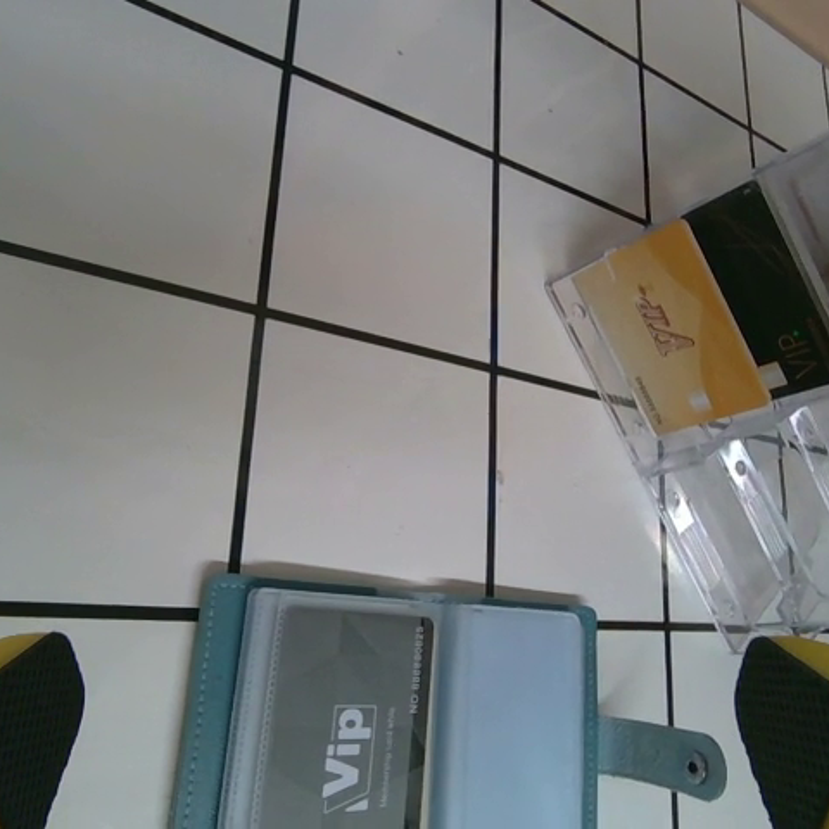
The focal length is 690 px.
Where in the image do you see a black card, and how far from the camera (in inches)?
(774, 285), 10.8 inches
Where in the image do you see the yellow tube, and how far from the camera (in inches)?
No yellow tube visible.
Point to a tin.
Not found.
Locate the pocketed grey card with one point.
(339, 726)
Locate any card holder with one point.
(506, 726)
